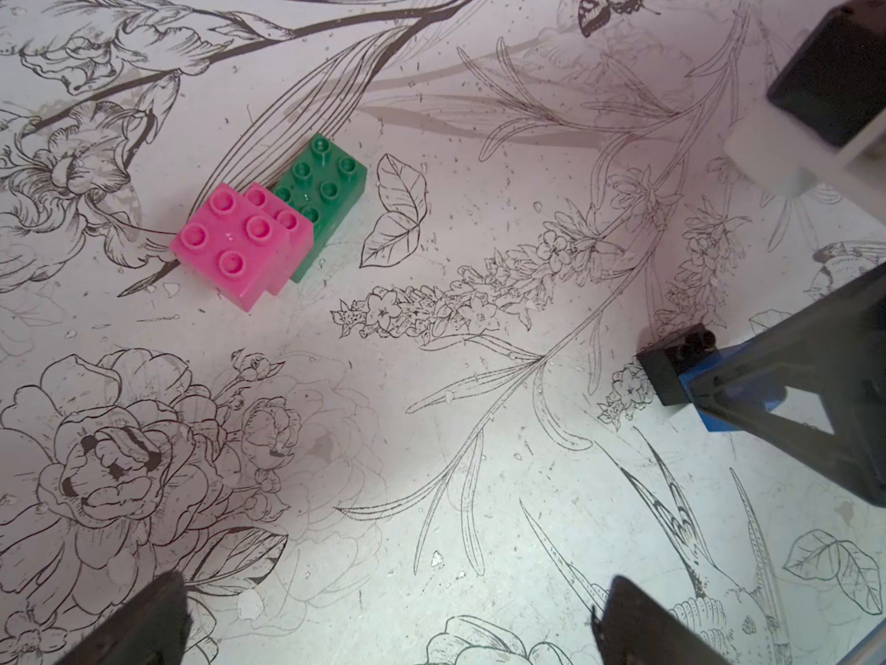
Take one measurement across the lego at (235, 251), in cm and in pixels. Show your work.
Actual size ≈ 3.2 cm
Edges: (212, 282), (267, 211)
Size in pixels = √((267 - 212)² + (282 - 211)²) = 90 px
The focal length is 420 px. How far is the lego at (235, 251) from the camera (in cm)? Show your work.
Distance from the camera = focal length · actual size / size in pixels = 420 · 3.2 / 90 = 14.9 cm
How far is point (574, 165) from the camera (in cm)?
26.0
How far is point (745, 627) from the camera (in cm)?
22.6
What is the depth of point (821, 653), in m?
0.231
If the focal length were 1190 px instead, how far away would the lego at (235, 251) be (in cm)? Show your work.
Distance from the camera = focal length · actual size / size in pixels = 1190 · 3.2 / 90 = 42.3 cm
